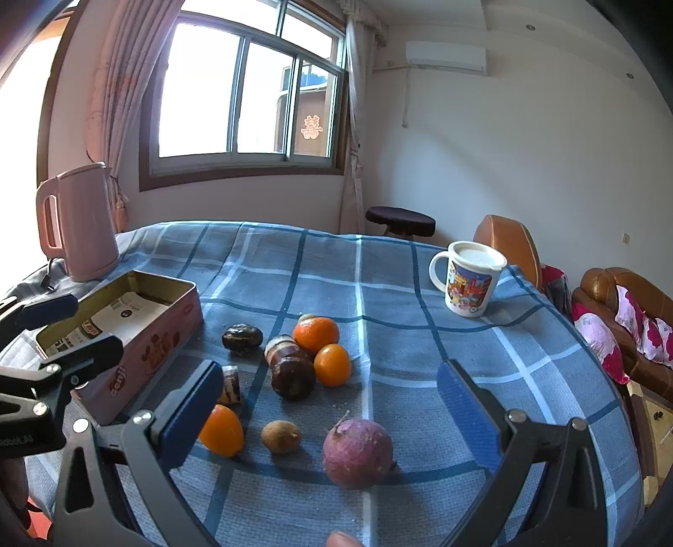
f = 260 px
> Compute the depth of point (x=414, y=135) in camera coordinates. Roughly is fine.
2.10 meters
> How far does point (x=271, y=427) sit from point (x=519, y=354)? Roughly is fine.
0.31 meters
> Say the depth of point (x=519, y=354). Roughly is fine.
0.26 meters
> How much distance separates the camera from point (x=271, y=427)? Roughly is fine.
0.16 meters
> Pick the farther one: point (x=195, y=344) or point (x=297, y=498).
point (x=195, y=344)
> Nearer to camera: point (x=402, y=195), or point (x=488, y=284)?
point (x=488, y=284)
